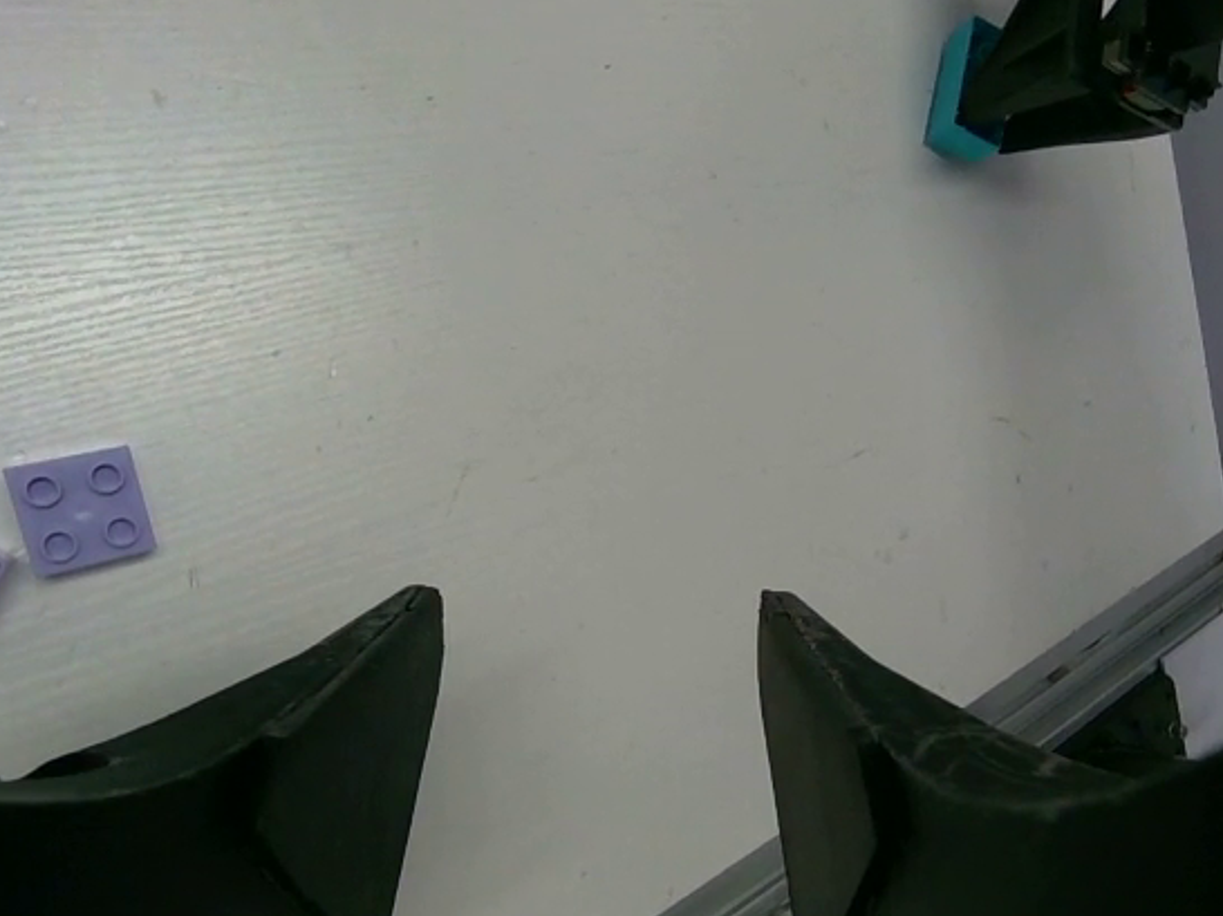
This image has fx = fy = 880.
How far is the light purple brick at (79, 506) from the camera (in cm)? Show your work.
True size ≈ 3.2 cm
Opposite edges: (67, 457), (94, 566)
Apparent size = √((94 - 67)² + (566 - 457)²) = 112 px
Distance = focal length · true size / apparent size = 880 · 3.2 / 112 = 25.1 cm
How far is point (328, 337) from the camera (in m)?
0.30
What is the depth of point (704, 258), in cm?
38.5
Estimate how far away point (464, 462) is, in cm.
32.9
